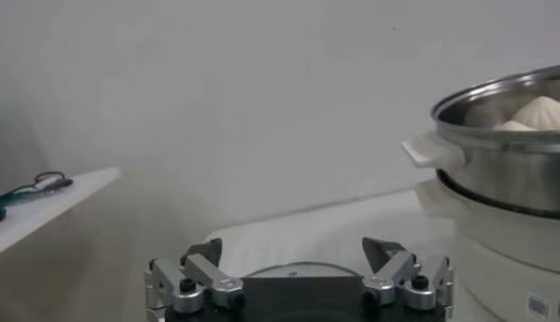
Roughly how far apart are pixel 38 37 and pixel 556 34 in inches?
39.48

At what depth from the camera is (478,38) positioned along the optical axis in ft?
2.134

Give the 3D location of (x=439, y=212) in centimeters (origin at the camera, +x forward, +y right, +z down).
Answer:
(36.4, 16.4, 5.3)

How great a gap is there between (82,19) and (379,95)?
62.1 centimetres

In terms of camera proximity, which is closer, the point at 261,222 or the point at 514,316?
the point at 514,316

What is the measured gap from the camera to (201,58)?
70.8 centimetres

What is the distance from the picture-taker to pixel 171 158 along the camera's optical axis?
2.518 feet

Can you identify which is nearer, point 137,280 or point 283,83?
point 283,83

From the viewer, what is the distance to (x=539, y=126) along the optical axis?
410 millimetres

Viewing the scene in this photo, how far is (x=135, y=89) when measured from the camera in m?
0.734

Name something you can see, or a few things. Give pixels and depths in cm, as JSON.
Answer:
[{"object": "steamer", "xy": [527, 148], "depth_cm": 27.8}]

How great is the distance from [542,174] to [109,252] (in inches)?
34.28

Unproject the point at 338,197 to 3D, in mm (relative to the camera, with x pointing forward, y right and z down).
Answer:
(756, 124, 79)

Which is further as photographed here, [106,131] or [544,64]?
[106,131]

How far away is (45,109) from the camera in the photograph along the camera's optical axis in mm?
763

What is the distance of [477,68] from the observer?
2.182 ft

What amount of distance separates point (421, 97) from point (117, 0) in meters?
0.630

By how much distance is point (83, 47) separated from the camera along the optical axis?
721 mm
